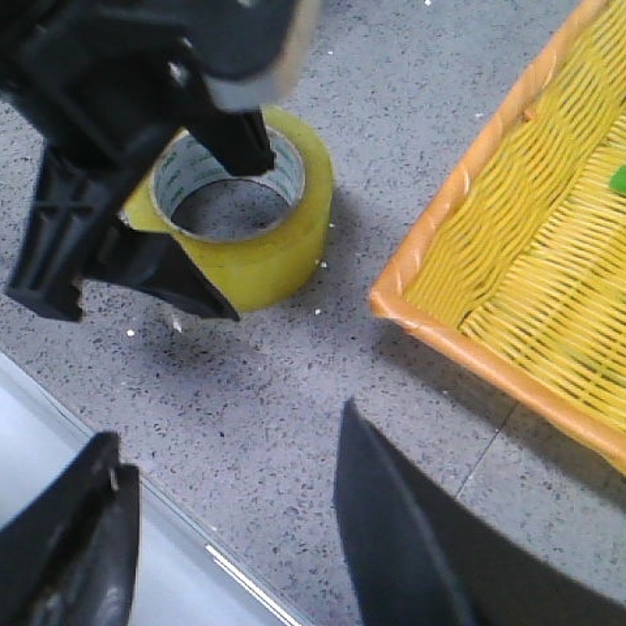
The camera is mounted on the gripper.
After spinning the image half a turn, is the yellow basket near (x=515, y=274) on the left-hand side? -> Yes.
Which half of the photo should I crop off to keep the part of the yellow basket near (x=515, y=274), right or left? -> Left.
